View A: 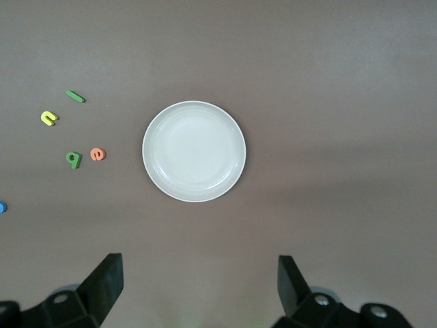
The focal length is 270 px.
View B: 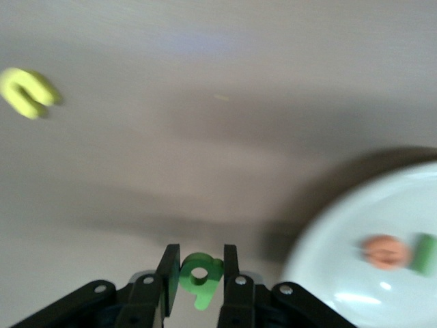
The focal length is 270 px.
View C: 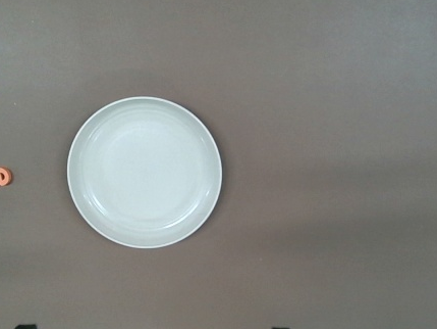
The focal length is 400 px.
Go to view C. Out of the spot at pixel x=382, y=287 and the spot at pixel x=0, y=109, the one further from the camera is the spot at pixel x=382, y=287.
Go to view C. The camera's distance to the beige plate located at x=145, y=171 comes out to 519 mm.
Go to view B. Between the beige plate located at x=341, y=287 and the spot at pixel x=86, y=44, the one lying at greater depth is the beige plate located at x=341, y=287.
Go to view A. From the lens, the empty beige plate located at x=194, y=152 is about 525 mm away.
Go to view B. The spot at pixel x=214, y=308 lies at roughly 224 mm from the camera.
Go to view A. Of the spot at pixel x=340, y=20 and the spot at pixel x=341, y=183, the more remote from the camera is the spot at pixel x=341, y=183.
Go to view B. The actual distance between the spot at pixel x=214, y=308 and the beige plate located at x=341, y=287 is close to 105 mm.
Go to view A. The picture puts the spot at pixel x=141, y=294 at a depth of 608 mm.
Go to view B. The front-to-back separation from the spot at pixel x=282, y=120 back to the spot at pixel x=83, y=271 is 51 mm.
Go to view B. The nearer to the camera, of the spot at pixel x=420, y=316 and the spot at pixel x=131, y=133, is the spot at pixel x=131, y=133.
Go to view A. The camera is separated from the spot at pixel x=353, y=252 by 585 mm.
